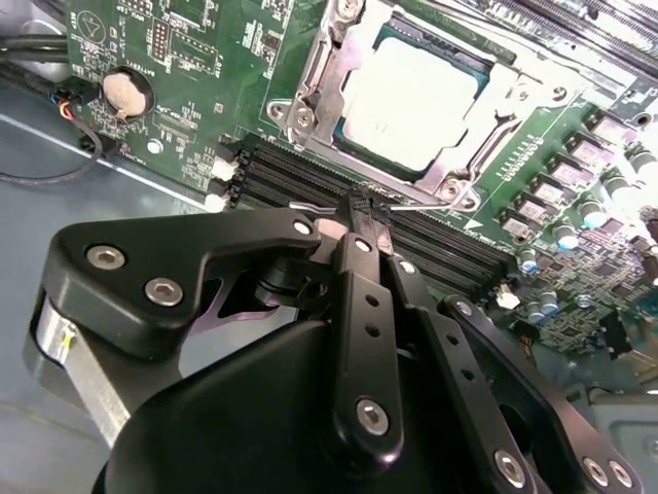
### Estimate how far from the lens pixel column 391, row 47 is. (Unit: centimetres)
14

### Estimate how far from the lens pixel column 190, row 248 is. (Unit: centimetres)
8

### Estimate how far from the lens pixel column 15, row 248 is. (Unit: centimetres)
16

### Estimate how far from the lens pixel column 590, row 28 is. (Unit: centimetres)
13

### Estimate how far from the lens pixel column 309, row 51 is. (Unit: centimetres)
16

